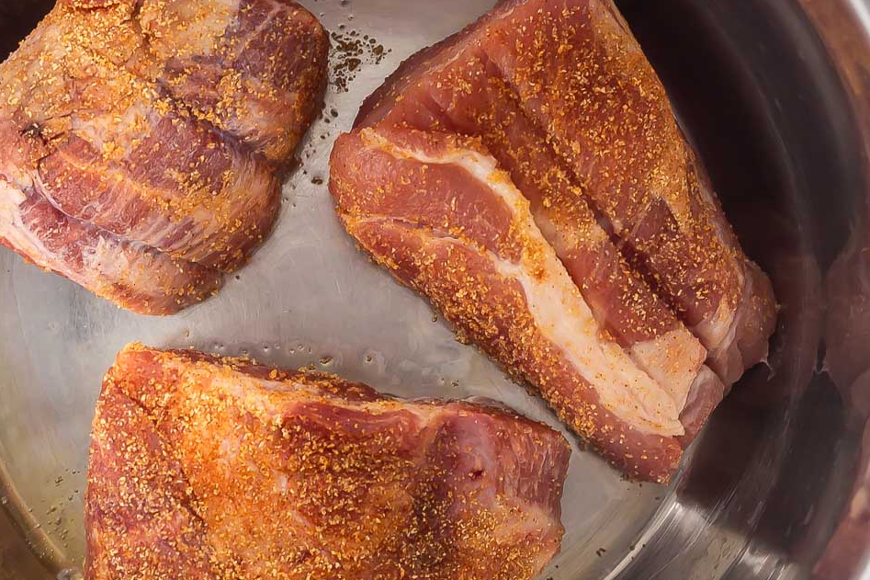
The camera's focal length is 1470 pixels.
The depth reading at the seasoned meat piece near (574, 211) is 36.6cm.
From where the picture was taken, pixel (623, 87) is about 36.6cm away.
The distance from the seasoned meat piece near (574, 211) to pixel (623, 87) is 3.3cm.
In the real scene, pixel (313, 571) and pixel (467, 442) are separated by 4.9cm, point to point.
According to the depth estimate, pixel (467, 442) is 36.4cm from the camera.
